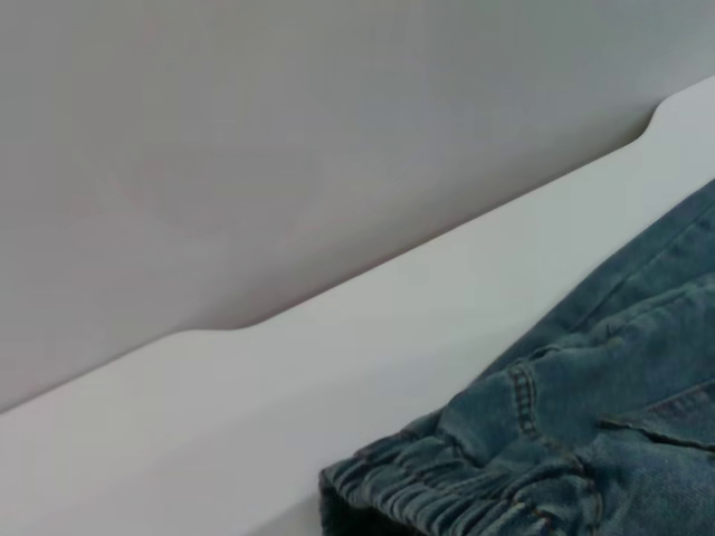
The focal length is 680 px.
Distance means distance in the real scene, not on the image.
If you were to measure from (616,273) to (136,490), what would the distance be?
294mm

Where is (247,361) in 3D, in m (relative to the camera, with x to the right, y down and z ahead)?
(-0.060, 0.053, 0.399)

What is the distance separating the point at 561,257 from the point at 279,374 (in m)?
0.18

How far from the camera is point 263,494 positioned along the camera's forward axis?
1.128 ft

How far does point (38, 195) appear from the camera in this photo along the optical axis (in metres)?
0.33

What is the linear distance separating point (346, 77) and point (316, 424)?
18.6cm

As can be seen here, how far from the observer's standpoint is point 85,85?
302 mm

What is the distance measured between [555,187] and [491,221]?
0.05 metres

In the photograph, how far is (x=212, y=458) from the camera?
0.36m

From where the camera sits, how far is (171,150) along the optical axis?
344 millimetres

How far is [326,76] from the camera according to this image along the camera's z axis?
0.36 meters

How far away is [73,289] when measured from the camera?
37.4 centimetres

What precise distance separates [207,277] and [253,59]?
0.460 feet

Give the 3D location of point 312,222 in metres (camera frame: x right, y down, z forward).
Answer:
(-0.024, -0.031, 0.426)

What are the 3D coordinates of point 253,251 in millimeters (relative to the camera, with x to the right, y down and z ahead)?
(-59, -12, 418)

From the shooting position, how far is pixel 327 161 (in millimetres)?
397

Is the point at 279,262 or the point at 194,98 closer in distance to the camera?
the point at 194,98

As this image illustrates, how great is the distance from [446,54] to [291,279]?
0.17m

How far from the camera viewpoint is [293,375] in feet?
1.27
